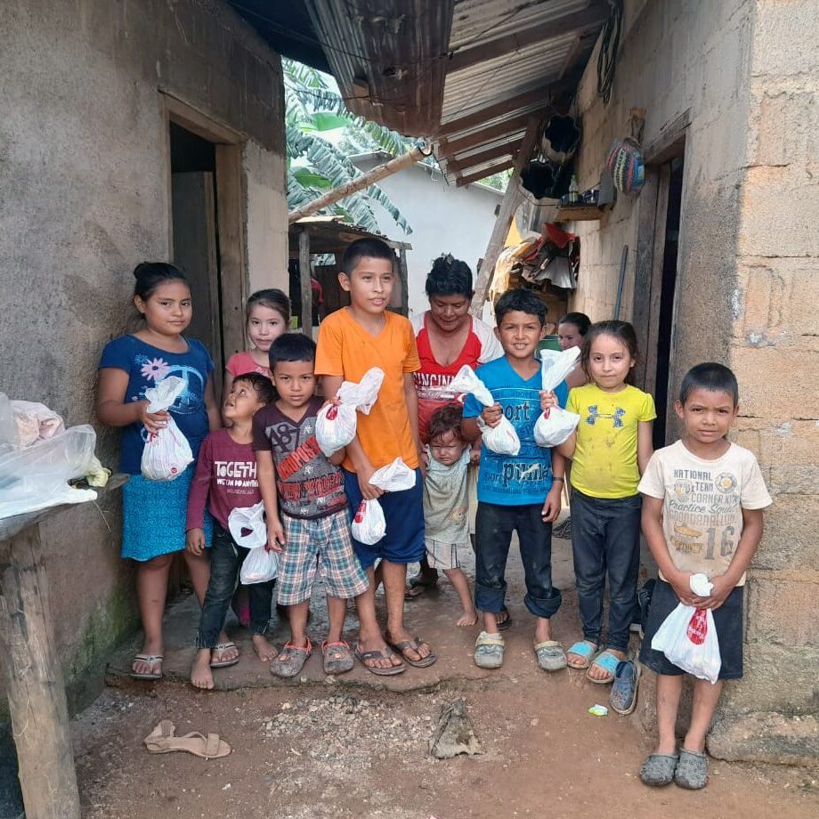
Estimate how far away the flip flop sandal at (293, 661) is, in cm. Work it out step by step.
Edge pixels: (308, 639), (278, 678)
True span ≈ 21.4 cm
Span in pixels = √((308 - 278)² + (678 - 639)²) = 49 px
Focal length ≈ 720 px
Distance from the camera = focal length × true span / span in pixels = 720 × 21.4 / 49 = 314.4 cm
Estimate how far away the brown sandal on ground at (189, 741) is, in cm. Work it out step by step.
Edge pixels: (143, 739), (231, 750)
True span ≈ 34.1 cm
Span in pixels = √((231 - 143)² + (750 - 739)²) = 89 px
Distance from the camera = focal length × true span / span in pixels = 720 × 34.1 / 89 = 275.9 cm
